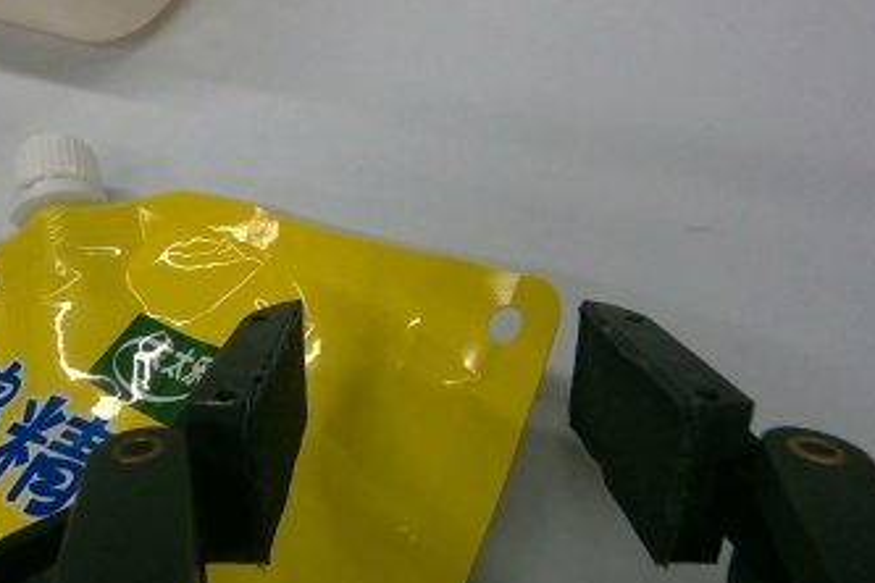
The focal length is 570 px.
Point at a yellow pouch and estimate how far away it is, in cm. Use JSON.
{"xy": [51, 355], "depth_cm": 12.5}
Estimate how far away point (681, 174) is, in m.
0.14
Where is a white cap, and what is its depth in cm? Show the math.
Pixel: (56, 158)
Edges: (18, 183), (96, 161)
Size in pixels = √((96 − 18)² + (183 − 161)²) = 81 px
True size ≈ 1.9 cm
Distance = focal length × true size ÷ size in pixels = 570 × 1.9 ÷ 81 = 13.4 cm
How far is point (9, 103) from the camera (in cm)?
18.2
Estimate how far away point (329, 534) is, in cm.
10.5
